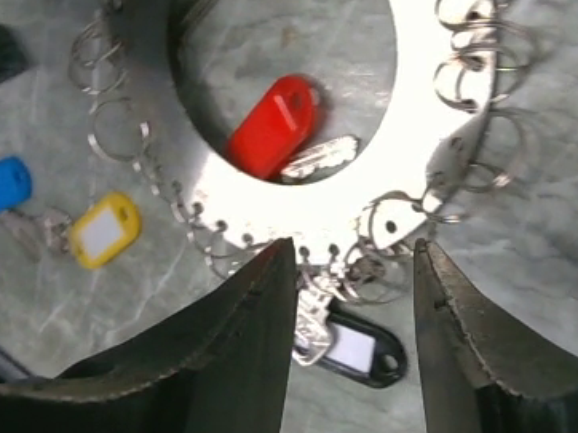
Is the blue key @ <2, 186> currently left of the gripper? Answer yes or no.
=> yes
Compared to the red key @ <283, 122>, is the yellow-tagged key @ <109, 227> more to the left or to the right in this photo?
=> left
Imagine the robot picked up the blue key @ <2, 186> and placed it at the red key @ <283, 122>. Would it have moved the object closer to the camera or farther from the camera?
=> closer
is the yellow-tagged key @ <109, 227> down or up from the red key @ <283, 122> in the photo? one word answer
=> down
